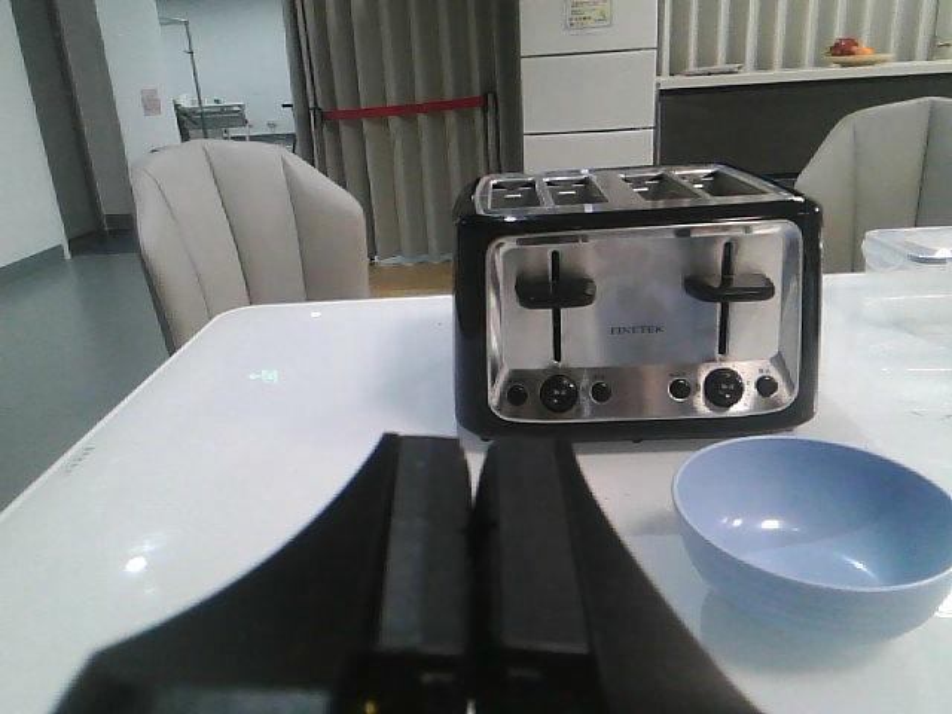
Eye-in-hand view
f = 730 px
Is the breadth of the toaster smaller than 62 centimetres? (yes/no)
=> yes
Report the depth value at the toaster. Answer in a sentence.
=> The distance from the camera to the toaster comes out to 50.5 centimetres.
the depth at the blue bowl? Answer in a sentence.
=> Judging by eye, the blue bowl is 41.3 centimetres from the camera.
